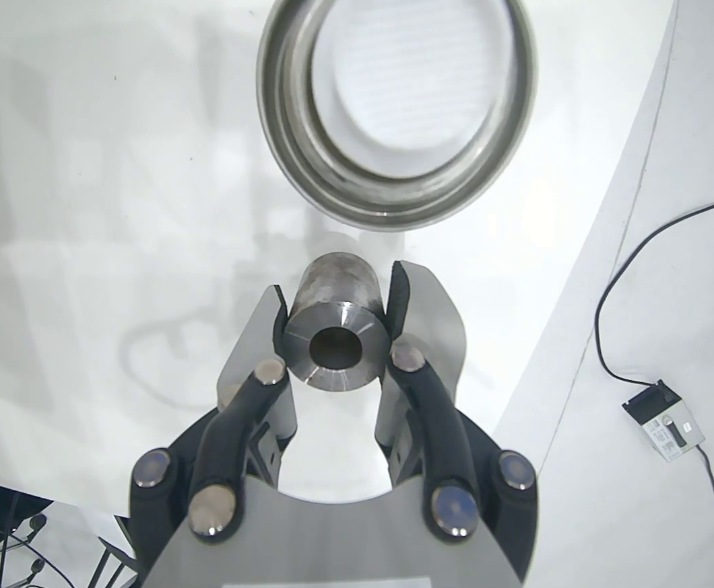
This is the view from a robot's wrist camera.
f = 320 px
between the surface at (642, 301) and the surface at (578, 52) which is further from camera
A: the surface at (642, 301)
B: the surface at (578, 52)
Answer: A
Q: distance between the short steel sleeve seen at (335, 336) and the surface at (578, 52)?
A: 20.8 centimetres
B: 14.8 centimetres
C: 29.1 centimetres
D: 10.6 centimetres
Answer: B
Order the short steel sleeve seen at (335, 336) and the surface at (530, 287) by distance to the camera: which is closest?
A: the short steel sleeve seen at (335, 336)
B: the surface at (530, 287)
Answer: A
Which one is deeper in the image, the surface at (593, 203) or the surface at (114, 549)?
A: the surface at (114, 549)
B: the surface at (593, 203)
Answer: A
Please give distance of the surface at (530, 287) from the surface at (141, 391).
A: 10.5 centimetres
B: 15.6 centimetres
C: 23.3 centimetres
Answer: C
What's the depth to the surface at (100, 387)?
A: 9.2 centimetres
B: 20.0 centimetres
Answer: B
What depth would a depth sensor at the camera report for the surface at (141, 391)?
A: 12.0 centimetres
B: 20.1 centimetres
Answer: B
